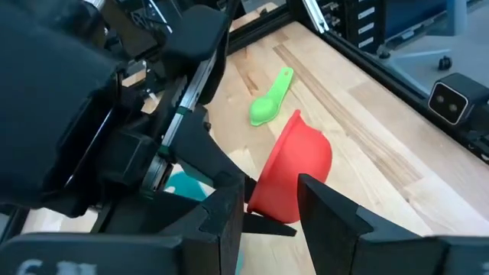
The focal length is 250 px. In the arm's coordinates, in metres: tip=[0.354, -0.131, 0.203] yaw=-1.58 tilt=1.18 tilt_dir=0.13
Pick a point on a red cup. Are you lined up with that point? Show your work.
Red cup: pixel (301, 156)
Going straight down, the gripper lands at: (285, 215)
Offset right in the picture ≈ 0.016 m
Offset up in the picture ≈ 0.020 m
Picture right, in the arm's axes = (cos(yaw), sin(yaw)) = (cos(-1.58), sin(-1.58)) = (-0.009, -1.000)
Picture up, in the arm's axes = (-sin(yaw), cos(yaw)) = (1.000, -0.009)
Move = offset right · picture right + offset up · picture up = 0.016 · (-0.009, -1.000) + 0.020 · (1.000, -0.009) = (0.020, -0.016) m
Target = tip + move = (0.354, -0.131) + (0.020, -0.016) = (0.374, -0.147) m
Distance to move = √(0.020² + (-0.016)²) = 0.026 m
Lined up (within 0.02 m)? 0.026 ≥ 0.02, so no
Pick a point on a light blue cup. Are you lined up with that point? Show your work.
Light blue cup: pixel (186, 184)
Going straight down, the gripper lands at: (285, 215)
Offset right in the picture ≈ -0.158 m
Offset up in the picture ≈ 0.145 m
Picture right, in the arm's axes = (cos(yaw), sin(yaw)) = (cos(-1.58), sin(-1.58)) = (-0.009, -1.000)
Picture up, in the arm's axes = (-sin(yaw), cos(yaw)) = (1.000, -0.009)
Move = offset right · picture right + offset up · picture up = -0.158 · (-0.009, -1.000) + 0.145 · (1.000, -0.009) = (0.146, 0.157) m
Target = tip + move = (0.354, -0.131) + (0.146, 0.157) = (0.500, 0.026) m
Distance to move = √(0.146² + 0.157²) = 0.214 m
Lined up (within 0.02 m)? 0.214 ≥ 0.02, so no
